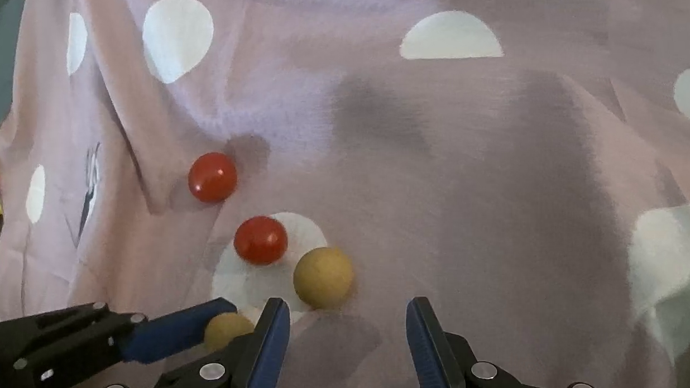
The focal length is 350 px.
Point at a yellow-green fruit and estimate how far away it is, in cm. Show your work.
Position in the image: (322, 274)
Edges: (323, 247), (323, 308)
Apparent span = 308 - 247 = 61 px
Actual span ~ 2.5 cm
Distance from the camera = focal length * actual span / apparent span = 350 * 2.5 / 61 = 14.3 cm
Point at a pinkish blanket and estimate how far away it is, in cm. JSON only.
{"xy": [506, 70], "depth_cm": 15.9}
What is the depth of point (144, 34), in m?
0.201
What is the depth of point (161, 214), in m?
0.215
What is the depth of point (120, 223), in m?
0.189
